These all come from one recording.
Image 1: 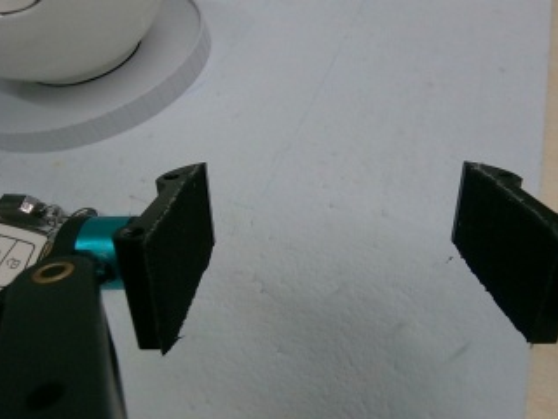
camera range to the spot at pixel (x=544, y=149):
195 mm
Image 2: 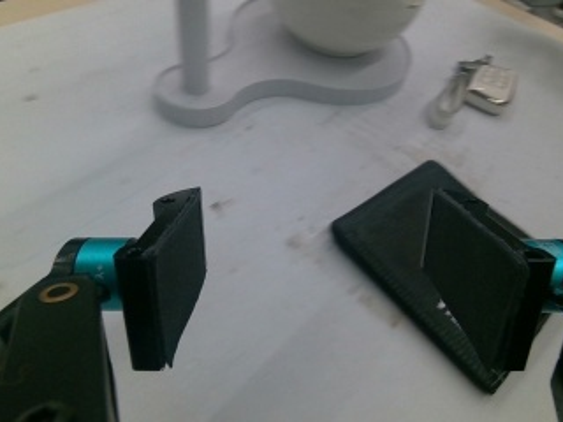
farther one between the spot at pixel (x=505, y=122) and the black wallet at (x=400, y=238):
the spot at pixel (x=505, y=122)
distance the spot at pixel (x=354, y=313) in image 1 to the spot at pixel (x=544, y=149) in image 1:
144 mm
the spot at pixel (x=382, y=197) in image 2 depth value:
241 mm
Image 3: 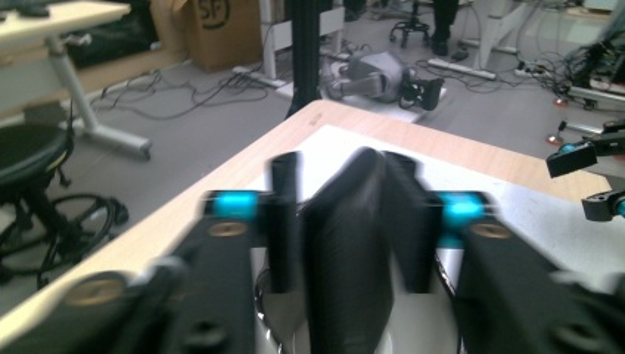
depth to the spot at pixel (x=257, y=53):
2399 mm
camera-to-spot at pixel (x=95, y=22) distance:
1073 mm
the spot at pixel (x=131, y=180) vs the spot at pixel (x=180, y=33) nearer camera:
the spot at pixel (x=131, y=180)
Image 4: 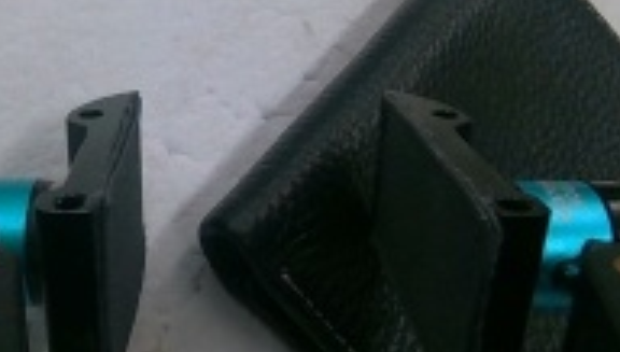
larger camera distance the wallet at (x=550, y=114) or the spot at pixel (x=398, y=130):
the wallet at (x=550, y=114)
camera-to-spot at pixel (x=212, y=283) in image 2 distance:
200 mm
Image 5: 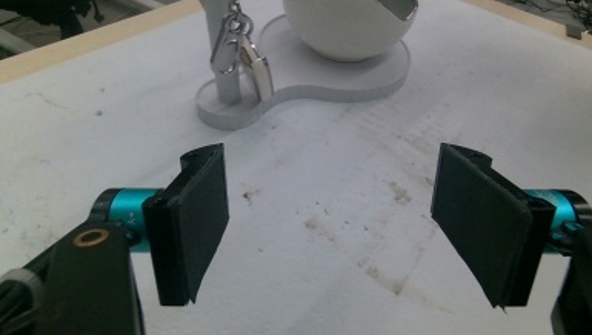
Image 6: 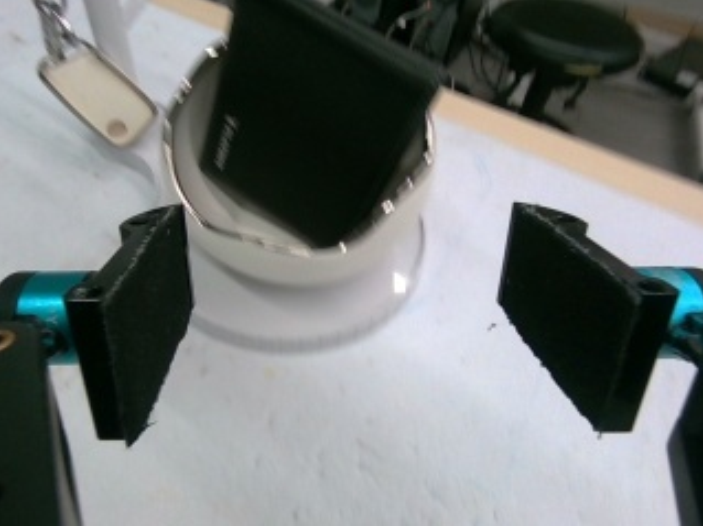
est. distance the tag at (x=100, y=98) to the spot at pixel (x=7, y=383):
295 mm
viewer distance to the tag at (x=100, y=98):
295 mm
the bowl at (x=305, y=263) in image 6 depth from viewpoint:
209 mm
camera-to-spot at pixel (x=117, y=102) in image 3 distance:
1922 mm
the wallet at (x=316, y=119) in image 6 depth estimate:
204 mm
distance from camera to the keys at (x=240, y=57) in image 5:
267 mm
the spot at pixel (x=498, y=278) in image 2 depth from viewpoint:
78 mm
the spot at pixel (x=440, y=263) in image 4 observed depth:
86 mm
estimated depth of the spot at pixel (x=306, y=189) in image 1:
184 mm
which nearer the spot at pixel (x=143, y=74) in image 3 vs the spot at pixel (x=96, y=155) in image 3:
the spot at pixel (x=96, y=155) in image 3
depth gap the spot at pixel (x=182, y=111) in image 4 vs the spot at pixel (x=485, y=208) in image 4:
42 mm
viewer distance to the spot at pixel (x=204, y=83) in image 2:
269 mm
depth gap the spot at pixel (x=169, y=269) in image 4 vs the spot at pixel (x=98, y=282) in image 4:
38 mm
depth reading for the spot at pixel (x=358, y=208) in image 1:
174 mm
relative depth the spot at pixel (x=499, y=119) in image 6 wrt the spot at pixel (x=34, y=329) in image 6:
359 mm
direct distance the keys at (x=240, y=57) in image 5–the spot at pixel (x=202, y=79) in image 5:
81 mm
